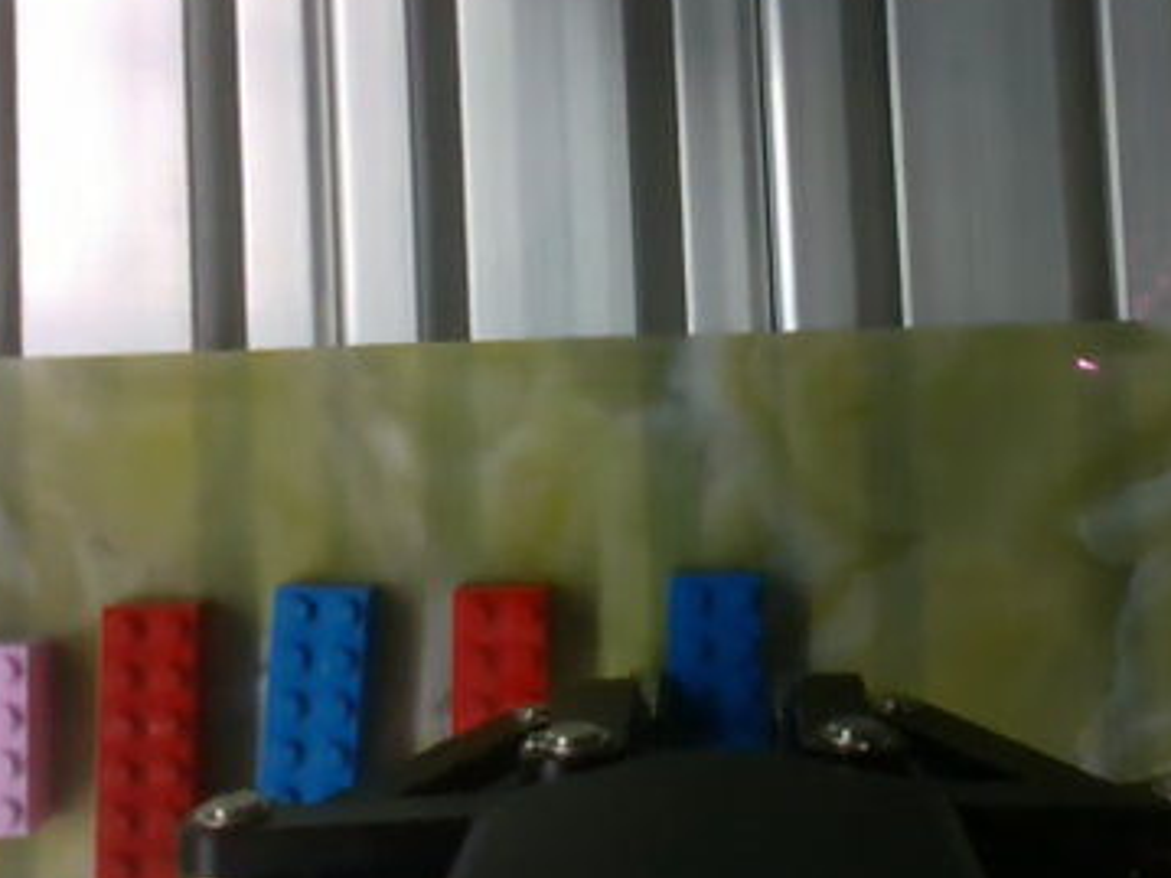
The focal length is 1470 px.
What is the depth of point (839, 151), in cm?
27.2
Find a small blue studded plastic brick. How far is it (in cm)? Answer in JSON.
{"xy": [318, 700], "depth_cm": 25.2}
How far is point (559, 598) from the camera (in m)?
0.263
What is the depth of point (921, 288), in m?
0.270
